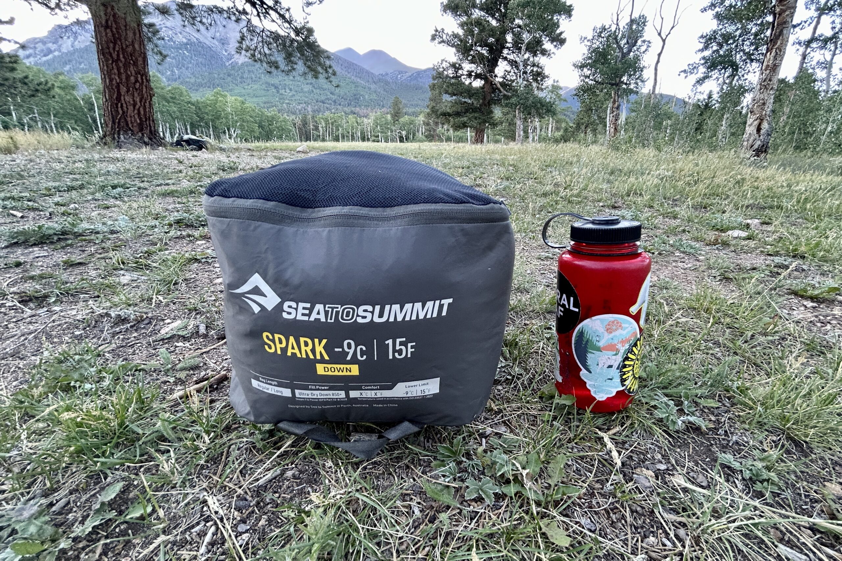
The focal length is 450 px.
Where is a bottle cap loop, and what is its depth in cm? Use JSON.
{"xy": [596, 229], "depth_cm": 46.2}
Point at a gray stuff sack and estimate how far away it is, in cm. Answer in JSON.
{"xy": [359, 294], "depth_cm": 40.0}
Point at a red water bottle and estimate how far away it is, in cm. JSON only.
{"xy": [600, 311], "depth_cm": 48.2}
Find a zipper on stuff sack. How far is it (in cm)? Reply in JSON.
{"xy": [355, 215], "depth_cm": 41.7}
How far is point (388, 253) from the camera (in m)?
0.406
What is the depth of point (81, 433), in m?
0.447
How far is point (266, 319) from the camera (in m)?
0.416
